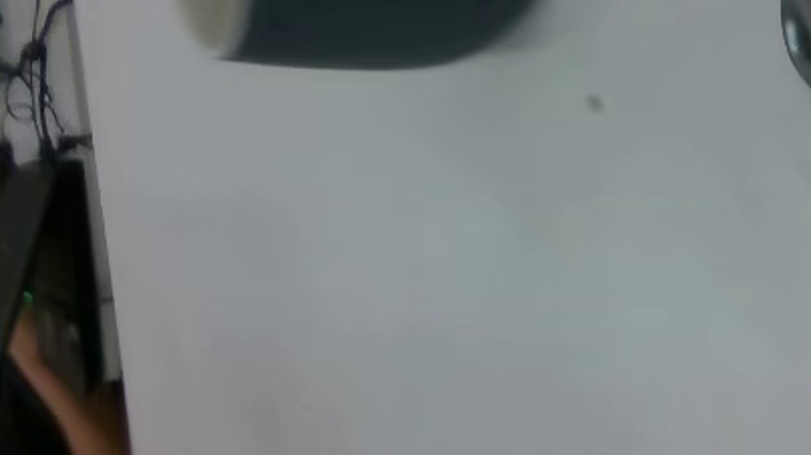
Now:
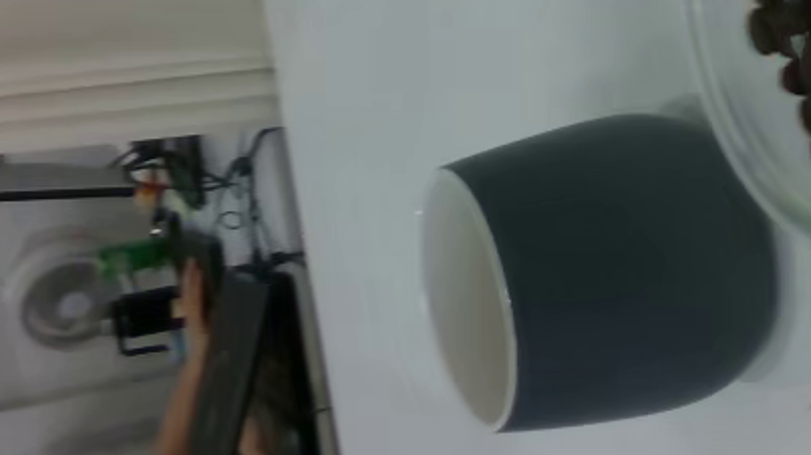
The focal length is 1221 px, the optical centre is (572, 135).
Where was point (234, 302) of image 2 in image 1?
[17, 195]
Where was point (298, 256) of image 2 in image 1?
[87, 139]
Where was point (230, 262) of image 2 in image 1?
[18, 161]
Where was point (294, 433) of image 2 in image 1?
[74, 328]
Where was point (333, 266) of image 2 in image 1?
[112, 100]
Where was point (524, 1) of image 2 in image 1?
out of view
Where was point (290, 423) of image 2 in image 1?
[70, 319]
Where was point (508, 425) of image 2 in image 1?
[240, 43]
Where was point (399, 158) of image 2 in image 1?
out of view
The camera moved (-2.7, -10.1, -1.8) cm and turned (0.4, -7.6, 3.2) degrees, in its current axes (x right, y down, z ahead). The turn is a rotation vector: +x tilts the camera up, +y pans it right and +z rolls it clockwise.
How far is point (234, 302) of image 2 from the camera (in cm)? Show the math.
In image 1: (17, 195)
Lens distortion: small
Without the rotation = (17, 195) rotated by (-0.4, 7.6, -3.2) degrees = (206, 225)
Parallax in y = 225 - 302 = -77 px
Pixels from centre = 225 - 135 = 90 px
Depth = (focal length * move down - pixels from centre * move ahead) / parallax = (1221 * (-10.1) - 90 * (-1.8)) / (-77) = (-12332.1 - (-162)) / (-77) = -12170.1 / (-77) = 158.1 cm
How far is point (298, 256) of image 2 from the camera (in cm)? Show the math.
In image 1: (87, 139)
Lens distortion: small
Without the rotation = (87, 139) rotated by (-0.4, 7.6, -3.2) degrees = (267, 169)
Parallax in y = 169 - 256 = -87 px
Pixels from centre = 169 - 135 = 34 px
Depth = (focal length * move down - pixels from centre * move ahead) / parallax = (1221 * (-10.1) - 34 * (-1.8)) / (-87) = (-12332.1 - (-61.2)) / (-87) = -12270.9 / (-87) = 141.0 cm
